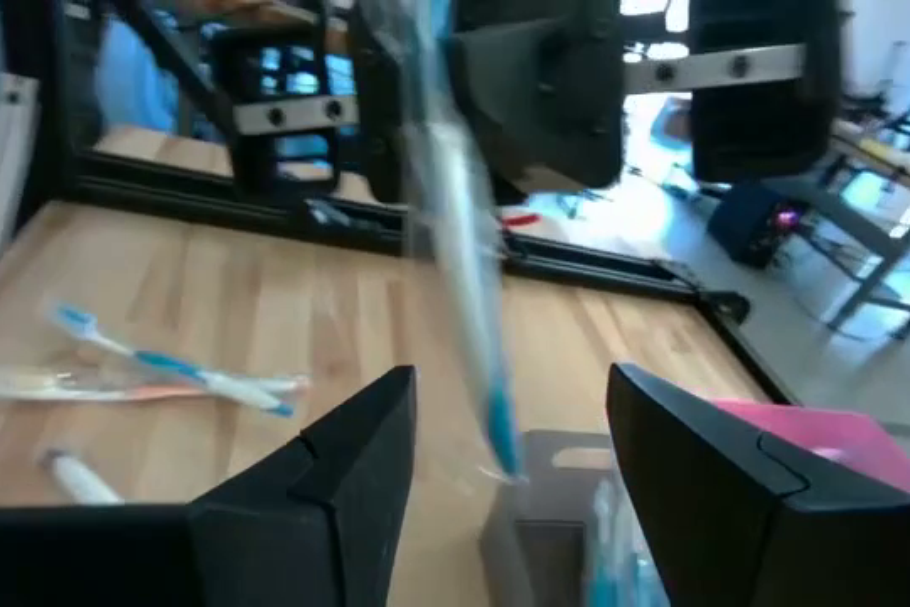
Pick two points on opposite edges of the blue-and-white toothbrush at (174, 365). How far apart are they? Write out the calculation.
True size ≈ 18.4 cm
Opposite edges: (53, 313), (290, 415)
Apparent size = sqrt((290 - 53)^2 + (415 - 313)^2) = 258 px
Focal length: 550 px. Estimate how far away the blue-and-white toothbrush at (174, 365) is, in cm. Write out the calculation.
Distance from the camera = focal length * true size / apparent size = 550 * 18.4 / 258 = 39.2 cm
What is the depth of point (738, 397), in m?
0.59
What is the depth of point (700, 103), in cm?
16.7
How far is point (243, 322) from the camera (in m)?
0.44
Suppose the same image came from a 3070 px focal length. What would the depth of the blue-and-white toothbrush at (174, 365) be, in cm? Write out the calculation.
Distance from the camera = focal length * true size / apparent size = 3070 * 18.4 / 258 = 218.9 cm
